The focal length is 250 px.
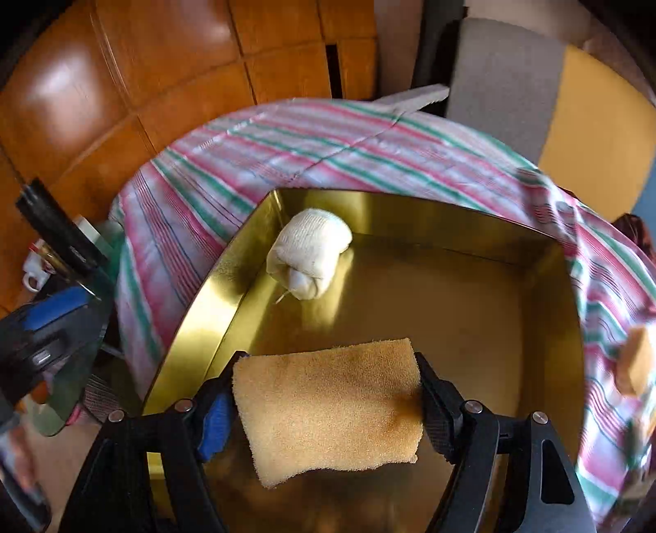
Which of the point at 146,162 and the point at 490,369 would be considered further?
the point at 146,162

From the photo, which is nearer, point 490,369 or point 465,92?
point 490,369

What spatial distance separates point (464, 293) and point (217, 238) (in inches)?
10.07

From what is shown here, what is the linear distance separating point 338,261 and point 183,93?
0.733 meters

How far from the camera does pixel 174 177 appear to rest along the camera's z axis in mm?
389

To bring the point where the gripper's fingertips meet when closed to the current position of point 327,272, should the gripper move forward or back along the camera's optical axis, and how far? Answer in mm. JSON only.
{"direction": "forward", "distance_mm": 40}

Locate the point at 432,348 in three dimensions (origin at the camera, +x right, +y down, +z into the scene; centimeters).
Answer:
(7.4, 4.3, 16.4)

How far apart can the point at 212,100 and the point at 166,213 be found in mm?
523

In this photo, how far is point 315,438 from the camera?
3.05 inches

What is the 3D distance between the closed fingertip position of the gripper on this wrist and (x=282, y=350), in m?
0.057

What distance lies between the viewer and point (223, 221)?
282 mm

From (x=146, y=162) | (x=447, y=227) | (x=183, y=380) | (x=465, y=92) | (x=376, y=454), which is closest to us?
(x=376, y=454)

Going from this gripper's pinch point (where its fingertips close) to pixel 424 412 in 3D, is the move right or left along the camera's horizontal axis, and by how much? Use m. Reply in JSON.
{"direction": "right", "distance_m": 0.036}

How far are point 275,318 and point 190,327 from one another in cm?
6.6

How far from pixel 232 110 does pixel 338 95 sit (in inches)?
19.02

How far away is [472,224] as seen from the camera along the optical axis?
0.168 meters

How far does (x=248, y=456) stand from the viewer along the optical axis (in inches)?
5.41

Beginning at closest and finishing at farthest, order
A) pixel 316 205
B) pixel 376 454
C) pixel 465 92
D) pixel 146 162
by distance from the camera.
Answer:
pixel 376 454 → pixel 316 205 → pixel 146 162 → pixel 465 92

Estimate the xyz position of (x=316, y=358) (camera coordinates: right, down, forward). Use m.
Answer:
(-0.004, 0.028, 0.096)

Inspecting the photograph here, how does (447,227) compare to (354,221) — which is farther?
(354,221)

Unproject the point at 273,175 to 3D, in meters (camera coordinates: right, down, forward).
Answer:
(-0.075, -0.156, 0.323)

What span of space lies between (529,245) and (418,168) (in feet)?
0.613

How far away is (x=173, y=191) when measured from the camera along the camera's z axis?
35.7 cm

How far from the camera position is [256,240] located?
7.27 inches

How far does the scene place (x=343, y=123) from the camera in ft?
1.302

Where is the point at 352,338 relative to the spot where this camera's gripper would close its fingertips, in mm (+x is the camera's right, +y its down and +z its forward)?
(17, -1, 45)

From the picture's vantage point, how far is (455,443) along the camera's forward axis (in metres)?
0.059
